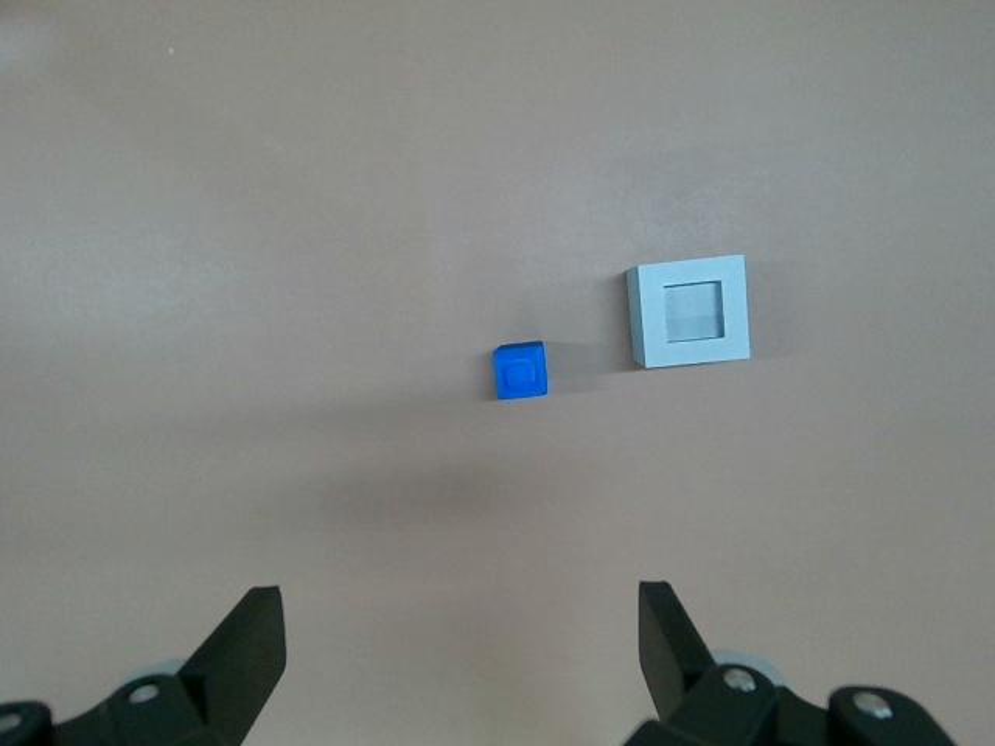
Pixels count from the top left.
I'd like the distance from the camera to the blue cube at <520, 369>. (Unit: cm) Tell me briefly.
The estimated depth of the blue cube at <520, 369> from the camera is 53.6cm.
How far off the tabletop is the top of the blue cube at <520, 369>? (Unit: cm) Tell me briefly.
The top of the blue cube at <520, 369> is 8.0cm above the tabletop.
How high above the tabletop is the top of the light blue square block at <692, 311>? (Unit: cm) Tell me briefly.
The top of the light blue square block at <692, 311> is 8.0cm above the tabletop.
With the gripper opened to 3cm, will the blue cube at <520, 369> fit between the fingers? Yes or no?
no
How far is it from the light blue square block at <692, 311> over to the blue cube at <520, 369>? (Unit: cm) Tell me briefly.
Straight-line distance, the light blue square block at <692, 311> to the blue cube at <520, 369>: 16.2cm.
